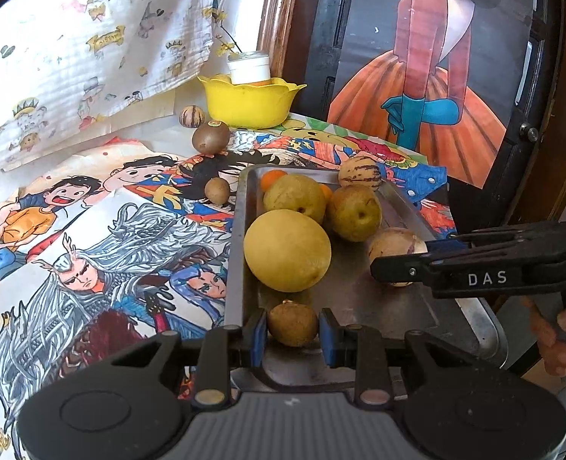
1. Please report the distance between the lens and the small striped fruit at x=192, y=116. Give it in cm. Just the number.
50.8
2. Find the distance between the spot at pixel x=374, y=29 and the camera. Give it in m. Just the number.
0.660
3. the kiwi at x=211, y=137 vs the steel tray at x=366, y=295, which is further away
kiwi
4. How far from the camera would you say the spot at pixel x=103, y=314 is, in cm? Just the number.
14.6
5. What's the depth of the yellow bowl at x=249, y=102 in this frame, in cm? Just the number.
47.8
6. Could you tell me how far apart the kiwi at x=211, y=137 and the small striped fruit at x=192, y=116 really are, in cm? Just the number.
17.7
